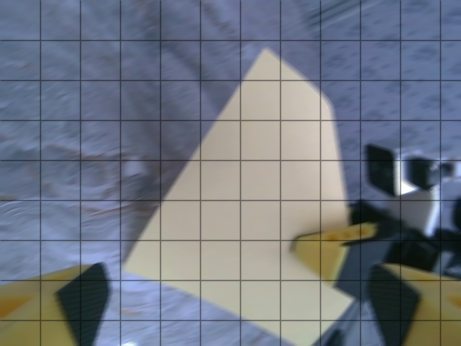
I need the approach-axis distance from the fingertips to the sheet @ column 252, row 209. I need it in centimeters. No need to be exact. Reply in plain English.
Close to 11 cm.
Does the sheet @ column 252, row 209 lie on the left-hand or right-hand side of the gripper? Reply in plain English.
Pretty sure it's right.
